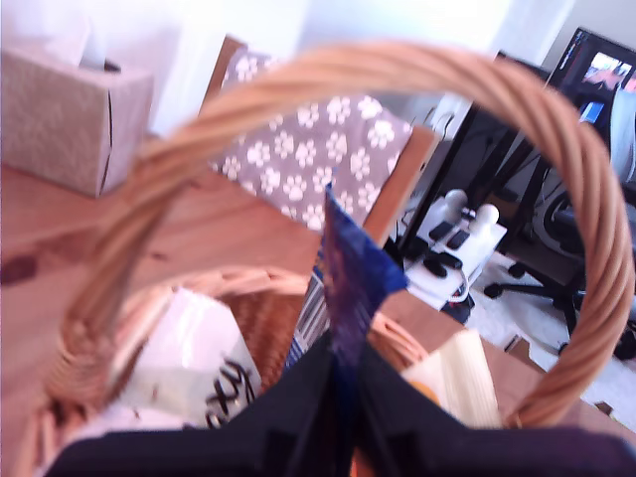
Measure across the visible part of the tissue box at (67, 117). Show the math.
Physical size ≈ 12.3 cm
Edges: (55, 182), (78, 66)
Size in pixels = √((78 − 55)² + (182 − 66)²) = 118 px
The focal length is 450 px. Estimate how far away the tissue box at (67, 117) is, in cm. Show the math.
Distance = focal length × physical size ÷ size in pixels = 450 × 12.3 ÷ 118 = 46.9 cm
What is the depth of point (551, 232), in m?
2.25
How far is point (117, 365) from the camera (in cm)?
15.7
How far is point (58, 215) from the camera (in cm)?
43.2
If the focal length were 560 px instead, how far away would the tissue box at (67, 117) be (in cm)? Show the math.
Distance = focal length × physical size ÷ size in pixels = 560 × 12.3 ÷ 118 = 58.4 cm
